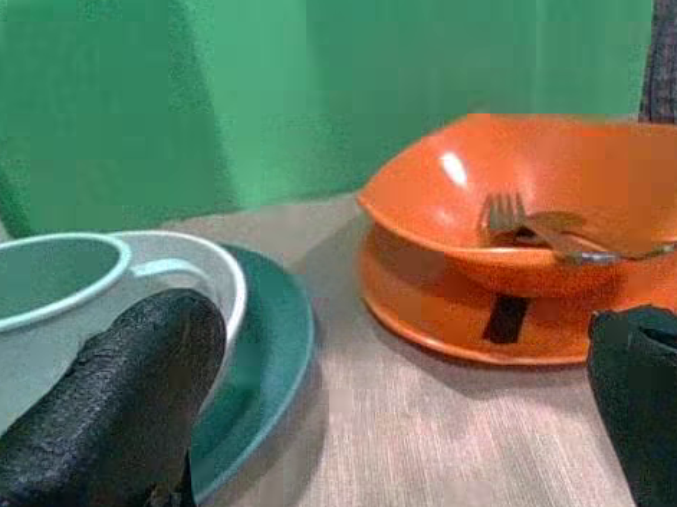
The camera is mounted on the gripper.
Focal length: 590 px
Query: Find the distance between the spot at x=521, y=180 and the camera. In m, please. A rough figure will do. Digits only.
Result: 0.39
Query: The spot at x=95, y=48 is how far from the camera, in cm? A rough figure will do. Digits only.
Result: 43
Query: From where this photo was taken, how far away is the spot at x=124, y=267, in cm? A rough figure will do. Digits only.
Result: 24
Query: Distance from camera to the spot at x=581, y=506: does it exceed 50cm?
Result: no
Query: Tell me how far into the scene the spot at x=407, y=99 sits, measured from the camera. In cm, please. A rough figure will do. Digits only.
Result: 45
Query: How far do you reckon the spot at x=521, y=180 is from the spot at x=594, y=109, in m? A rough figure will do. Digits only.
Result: 0.13
